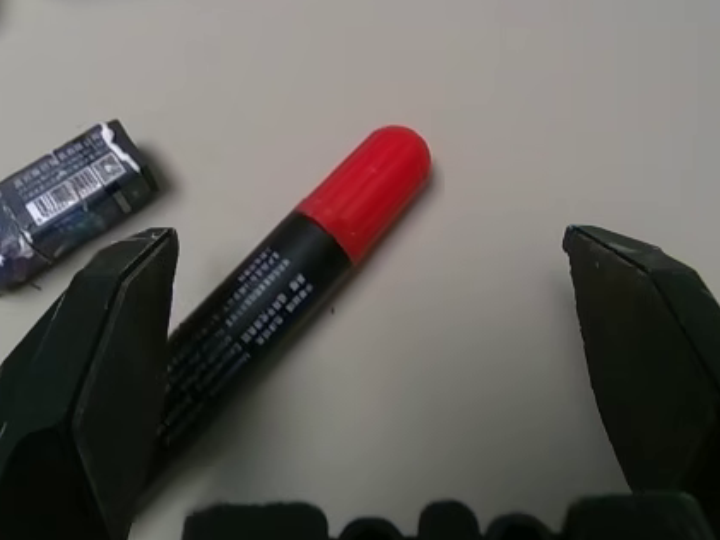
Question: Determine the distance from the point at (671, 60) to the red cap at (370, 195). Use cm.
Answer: 9 cm

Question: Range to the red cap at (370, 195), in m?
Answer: 0.14 m

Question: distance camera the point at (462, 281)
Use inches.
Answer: 6 in

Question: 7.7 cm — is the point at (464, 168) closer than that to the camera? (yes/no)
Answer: No

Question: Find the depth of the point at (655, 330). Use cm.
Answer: 9 cm

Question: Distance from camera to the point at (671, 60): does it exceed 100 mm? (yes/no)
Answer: Yes

